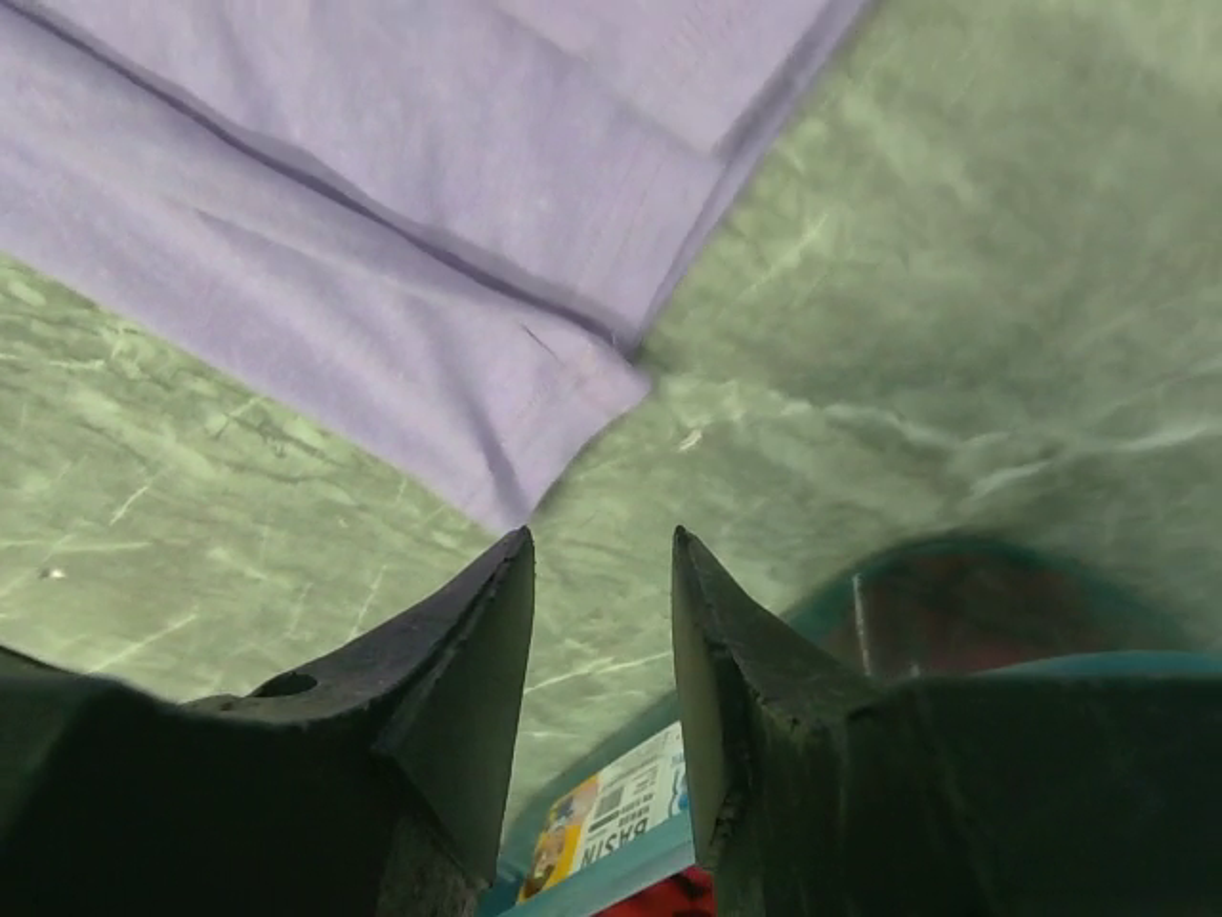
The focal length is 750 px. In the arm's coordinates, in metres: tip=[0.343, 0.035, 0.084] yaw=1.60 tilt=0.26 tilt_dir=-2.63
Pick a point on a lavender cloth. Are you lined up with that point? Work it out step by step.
Lavender cloth: at (388, 209)
Spot straight below the gripper: (642, 362)
Offset right in the picture ≈ -0.064 m
Offset up in the picture ≈ 0.041 m
Picture right, in the arm's axes = (cos(yaw), sin(yaw)) = (cos(1.60), sin(1.60)) = (-0.029, 1.000)
Picture up, in the arm's axes = (-sin(yaw), cos(yaw)) = (-1.000, -0.029)
Move = offset right × picture right + offset up × picture up = -0.064 × (-0.029, 1.000) + 0.041 × (-1.000, -0.029) = (-0.039, -0.065) m
Target = tip + move = (0.343, 0.035) + (-0.039, -0.065) = (0.304, -0.030) m
Distance to move = √((-0.039)² + (-0.065)²) = 0.076 m
Lined up (within 0.02 m)? 0.076 ≥ 0.02, so no
